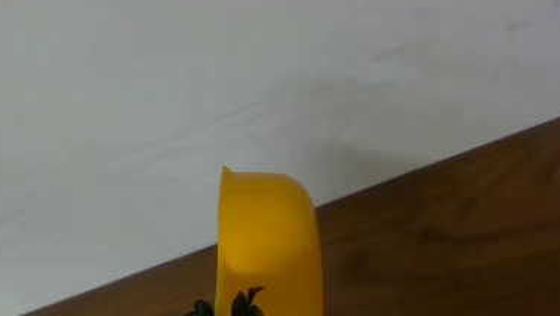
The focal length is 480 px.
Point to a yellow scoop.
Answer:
[270, 254]

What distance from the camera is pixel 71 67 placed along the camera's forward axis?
339mm

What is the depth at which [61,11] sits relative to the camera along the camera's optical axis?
0.312 m

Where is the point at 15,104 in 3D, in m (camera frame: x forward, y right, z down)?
(0.343, -0.201, -0.041)

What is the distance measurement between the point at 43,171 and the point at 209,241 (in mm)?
192

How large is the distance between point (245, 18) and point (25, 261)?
0.325 m

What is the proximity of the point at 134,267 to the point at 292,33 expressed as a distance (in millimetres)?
300

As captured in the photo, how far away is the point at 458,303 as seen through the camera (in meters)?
0.420

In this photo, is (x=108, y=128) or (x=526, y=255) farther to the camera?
(x=526, y=255)

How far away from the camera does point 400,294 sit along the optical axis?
435mm

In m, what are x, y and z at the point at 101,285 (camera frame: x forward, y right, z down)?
(0.508, -0.199, 0.142)

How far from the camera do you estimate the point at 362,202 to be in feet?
1.678

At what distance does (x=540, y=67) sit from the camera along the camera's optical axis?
48.1 centimetres

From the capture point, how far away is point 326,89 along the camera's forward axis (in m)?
0.424

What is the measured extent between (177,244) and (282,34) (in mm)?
247

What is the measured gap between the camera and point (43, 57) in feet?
1.076

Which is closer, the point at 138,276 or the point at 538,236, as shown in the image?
the point at 538,236
